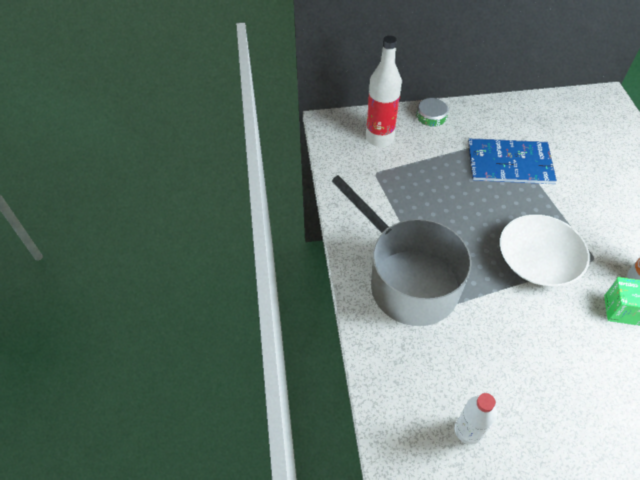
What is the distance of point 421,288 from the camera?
4.175ft

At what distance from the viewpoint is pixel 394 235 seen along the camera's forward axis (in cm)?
126.7

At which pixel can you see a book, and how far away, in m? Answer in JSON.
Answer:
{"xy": [511, 161], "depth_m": 1.487}

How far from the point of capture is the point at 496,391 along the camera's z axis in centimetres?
113.7

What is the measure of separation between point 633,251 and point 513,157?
364mm

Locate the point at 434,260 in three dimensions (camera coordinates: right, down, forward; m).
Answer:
(0.259, 0.046, 1.316)

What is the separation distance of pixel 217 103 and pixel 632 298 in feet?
6.285

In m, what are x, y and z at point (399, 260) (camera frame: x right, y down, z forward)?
(0.180, 0.046, 1.317)

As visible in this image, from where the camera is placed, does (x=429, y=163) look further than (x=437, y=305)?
Yes

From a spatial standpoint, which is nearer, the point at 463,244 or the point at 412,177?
the point at 463,244

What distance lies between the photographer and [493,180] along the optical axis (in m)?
1.461

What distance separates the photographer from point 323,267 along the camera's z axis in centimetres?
205.7

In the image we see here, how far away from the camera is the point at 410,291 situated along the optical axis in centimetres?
126.8

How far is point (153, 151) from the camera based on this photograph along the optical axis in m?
2.403

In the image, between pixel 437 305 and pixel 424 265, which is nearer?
pixel 437 305

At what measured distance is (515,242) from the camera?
4.379ft

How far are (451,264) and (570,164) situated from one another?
0.479 metres

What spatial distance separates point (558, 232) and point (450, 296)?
369mm
